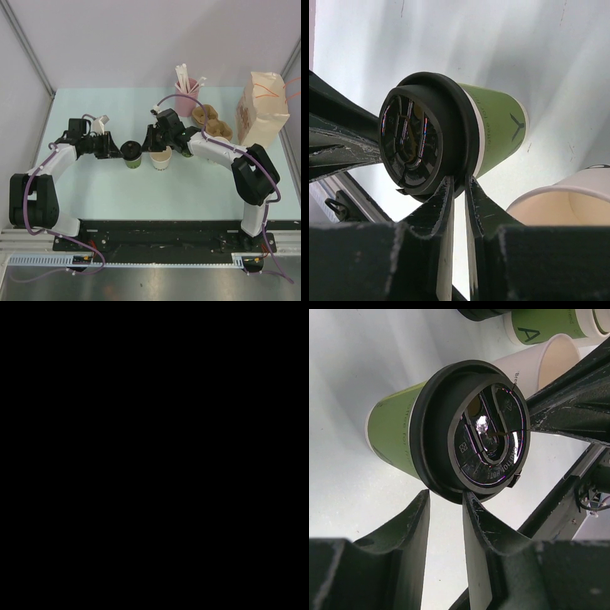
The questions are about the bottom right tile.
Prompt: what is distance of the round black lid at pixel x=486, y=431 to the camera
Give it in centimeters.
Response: Looks like 14.4 centimetres.

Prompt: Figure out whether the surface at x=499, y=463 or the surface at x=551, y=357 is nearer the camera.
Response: The surface at x=499, y=463, I think.

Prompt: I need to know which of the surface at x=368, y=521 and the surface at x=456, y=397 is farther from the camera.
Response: The surface at x=368, y=521, by depth.

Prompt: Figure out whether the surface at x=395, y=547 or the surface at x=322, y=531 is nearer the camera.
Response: The surface at x=395, y=547, it seems.

